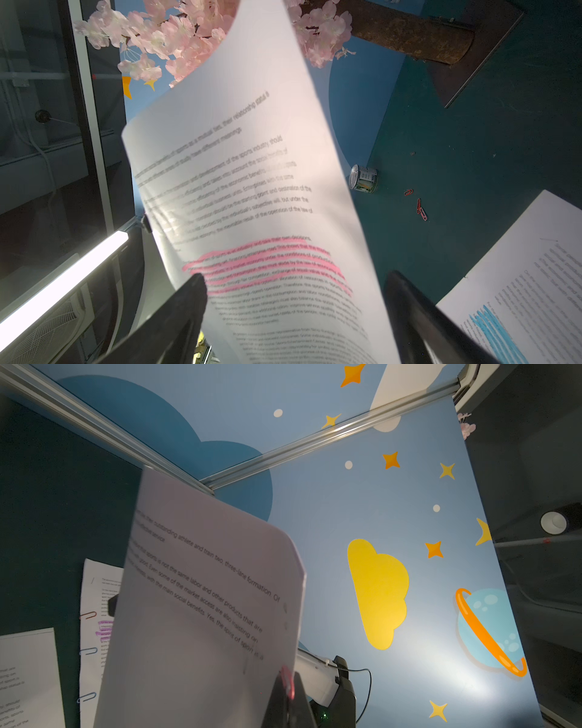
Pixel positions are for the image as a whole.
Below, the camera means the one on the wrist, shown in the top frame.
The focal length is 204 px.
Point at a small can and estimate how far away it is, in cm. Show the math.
Pixel: (362, 178)
Opposite edges: (360, 190), (365, 167)
Apparent size = sqrt((365 - 360)^2 + (190 - 167)^2) = 24 px
Actual size ≈ 6.9 cm
Distance from the camera = focal length * actual size / apparent size = 204 * 6.9 / 24 = 58.7 cm
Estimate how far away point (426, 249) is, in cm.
35.3
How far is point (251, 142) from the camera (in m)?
0.096
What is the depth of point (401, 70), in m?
0.611
